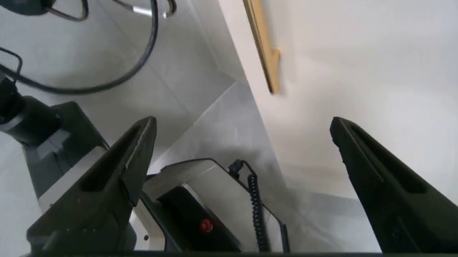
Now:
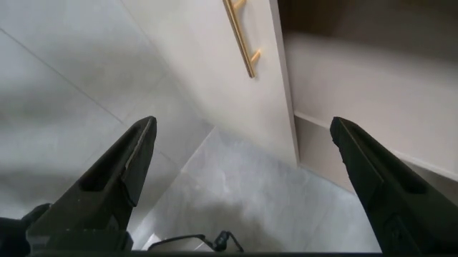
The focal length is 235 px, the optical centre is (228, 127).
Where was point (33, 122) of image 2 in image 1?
[59, 30]
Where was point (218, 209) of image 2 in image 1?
[226, 161]
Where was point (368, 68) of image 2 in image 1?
out of view
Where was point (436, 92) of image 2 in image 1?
out of view
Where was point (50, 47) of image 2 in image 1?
out of view
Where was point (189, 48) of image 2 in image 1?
out of view
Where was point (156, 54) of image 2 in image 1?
out of view
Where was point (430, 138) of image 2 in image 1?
out of view
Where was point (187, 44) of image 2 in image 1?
out of view
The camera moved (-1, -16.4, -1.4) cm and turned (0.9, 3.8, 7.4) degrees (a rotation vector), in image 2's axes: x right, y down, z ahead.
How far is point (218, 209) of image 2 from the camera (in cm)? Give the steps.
Same point in image 1: (226, 161)
Lens distortion: small
With the camera's turn undone = (226, 161) rotated by (-0.9, -3.8, -7.4) degrees = (215, 166)
Disparity in y = 166 − 209 = -43 px
Pixels from centre = 166 − 127 = 39 px
Depth = (focal length × move down − pixels from centre × move ahead) / disparity = (235 × (-16.4) − 39 × (-1.4)) / (-43) = (-3854 − (-54.6)) / (-43) = -3799.4 / (-43) = 88.4 cm
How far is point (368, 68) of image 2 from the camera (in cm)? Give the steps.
Same point in image 1: out of view, so can't triangulate
Estimated depth ≈ 48.8 cm
